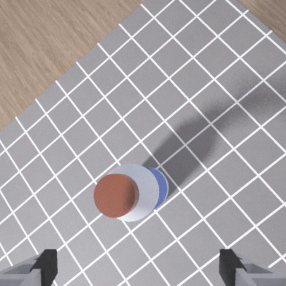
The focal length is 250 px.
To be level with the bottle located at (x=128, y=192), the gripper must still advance 4.5 cm.
